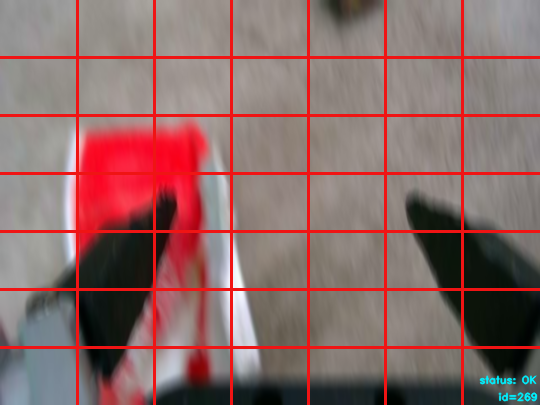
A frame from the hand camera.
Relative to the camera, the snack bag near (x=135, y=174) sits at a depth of 13.7cm.
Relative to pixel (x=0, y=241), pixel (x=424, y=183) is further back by 5.5cm.
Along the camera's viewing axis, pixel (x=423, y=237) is 11.2cm out.
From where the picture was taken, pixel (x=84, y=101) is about 17.5cm away.
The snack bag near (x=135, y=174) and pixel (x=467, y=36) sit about 29.8cm from each other.
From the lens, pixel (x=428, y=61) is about 23.5cm away.
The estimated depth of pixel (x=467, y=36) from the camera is 25.3cm.
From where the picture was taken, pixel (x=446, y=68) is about 23.7cm away.
